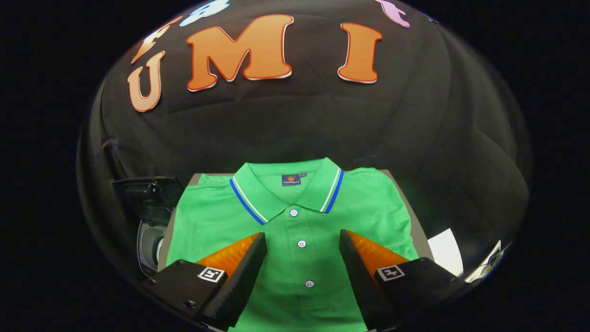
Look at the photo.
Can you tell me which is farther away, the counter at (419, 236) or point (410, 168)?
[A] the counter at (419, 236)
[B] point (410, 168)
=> [B] point (410, 168)
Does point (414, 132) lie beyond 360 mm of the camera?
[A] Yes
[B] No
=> [A] Yes
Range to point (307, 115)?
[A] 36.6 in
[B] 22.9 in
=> [B] 22.9 in
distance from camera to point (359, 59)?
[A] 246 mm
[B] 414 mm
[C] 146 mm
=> [B] 414 mm
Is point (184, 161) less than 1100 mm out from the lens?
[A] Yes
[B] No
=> [A] Yes
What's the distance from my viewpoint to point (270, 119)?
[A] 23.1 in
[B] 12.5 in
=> [A] 23.1 in
